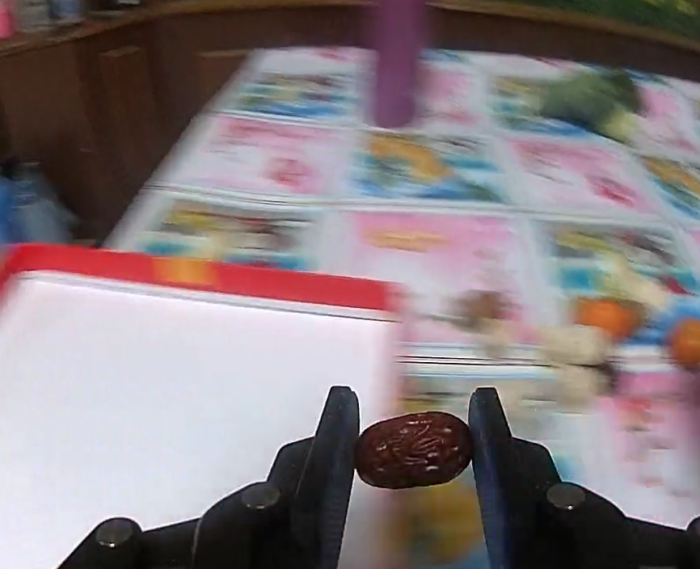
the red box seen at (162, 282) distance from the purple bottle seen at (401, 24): 32 centimetres
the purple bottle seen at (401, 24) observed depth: 42 centimetres
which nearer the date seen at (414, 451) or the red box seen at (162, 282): the date
